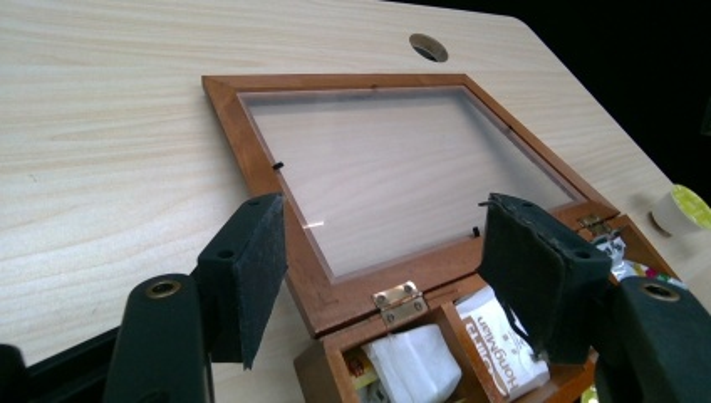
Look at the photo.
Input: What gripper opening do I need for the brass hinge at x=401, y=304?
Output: ~1.5 centimeters
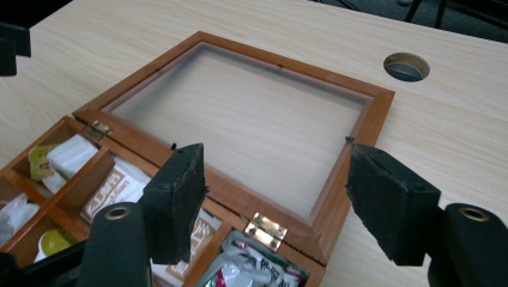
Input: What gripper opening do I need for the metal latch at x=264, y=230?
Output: ~1.6 centimeters
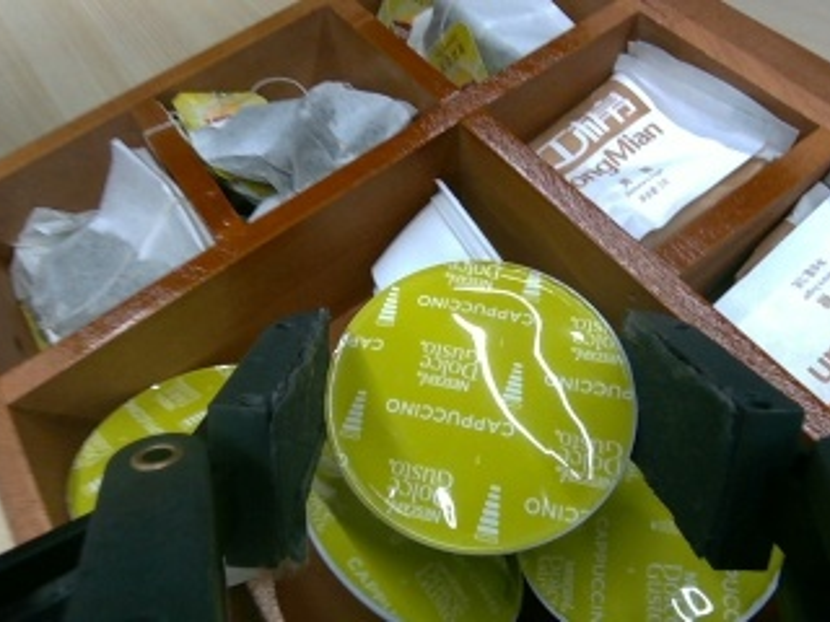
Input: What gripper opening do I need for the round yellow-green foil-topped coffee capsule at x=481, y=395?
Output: ~4.5 centimeters
